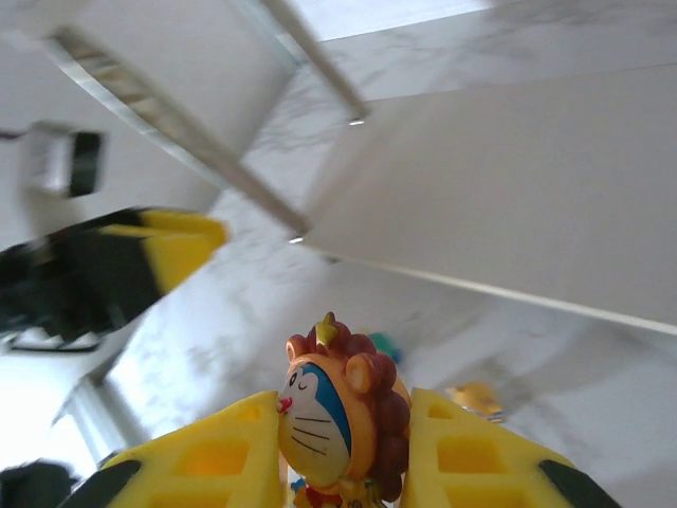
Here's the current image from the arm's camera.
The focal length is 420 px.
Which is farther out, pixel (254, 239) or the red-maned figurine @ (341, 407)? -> pixel (254, 239)
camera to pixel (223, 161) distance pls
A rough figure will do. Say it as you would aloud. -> three hundred seventy-two millimetres
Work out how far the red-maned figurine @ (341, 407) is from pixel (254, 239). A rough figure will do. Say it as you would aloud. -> five hundred fifty-nine millimetres
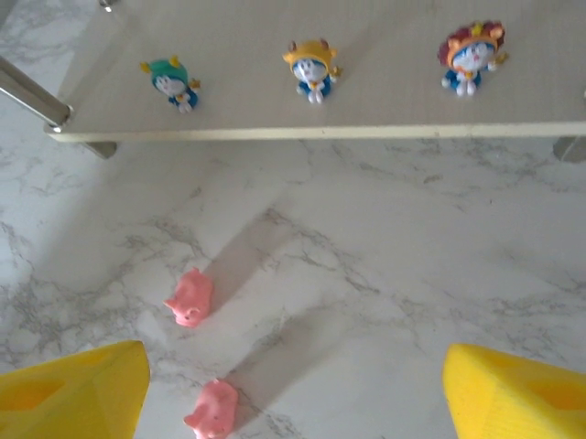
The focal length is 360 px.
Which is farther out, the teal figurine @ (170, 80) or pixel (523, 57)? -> the teal figurine @ (170, 80)
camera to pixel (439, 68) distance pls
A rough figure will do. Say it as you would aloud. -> two hundred sixty-four millimetres
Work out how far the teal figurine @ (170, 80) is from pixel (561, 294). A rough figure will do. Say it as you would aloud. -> three hundred thirty-three millimetres
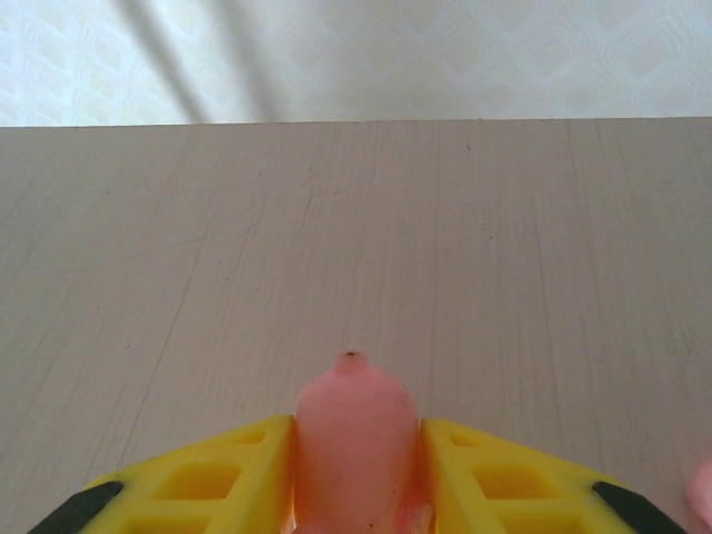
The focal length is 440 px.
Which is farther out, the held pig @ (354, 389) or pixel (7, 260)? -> pixel (7, 260)
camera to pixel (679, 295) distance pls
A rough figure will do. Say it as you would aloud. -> one hundred twenty-one millimetres
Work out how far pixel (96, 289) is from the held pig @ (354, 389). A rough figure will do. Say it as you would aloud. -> one hundred seven millimetres
